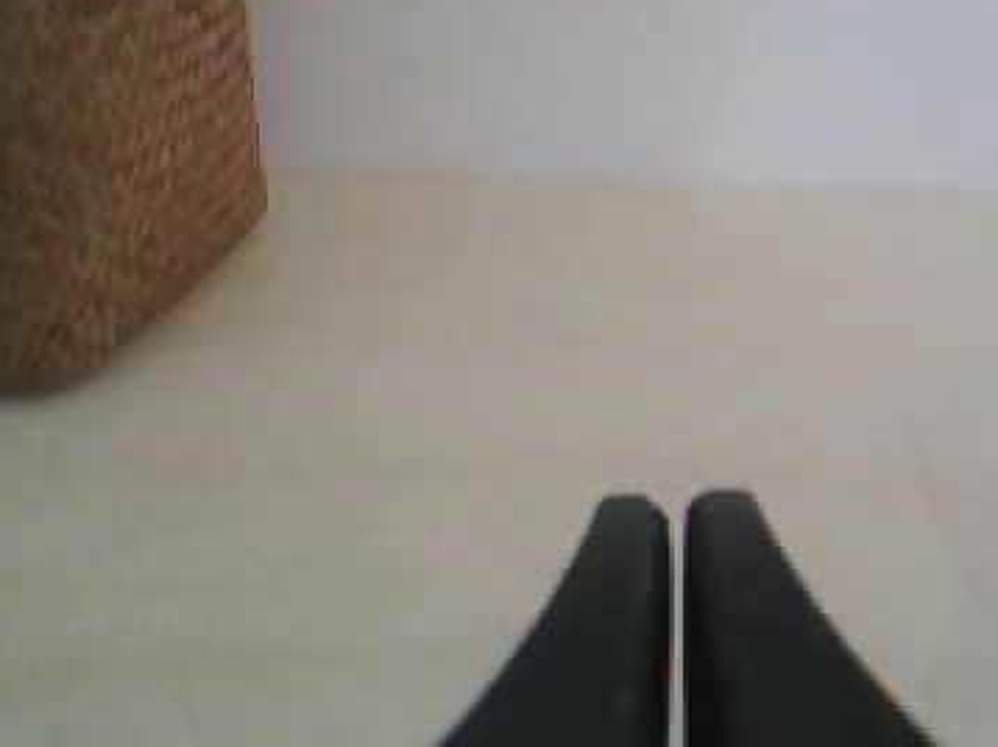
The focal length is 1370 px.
Is the wicker basket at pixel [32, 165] still farther away than 81 cm along the line the tool tip is pointing? (yes/no)
No

Horizontal alignment with the wicker basket requires moving which way, left or right?
Left

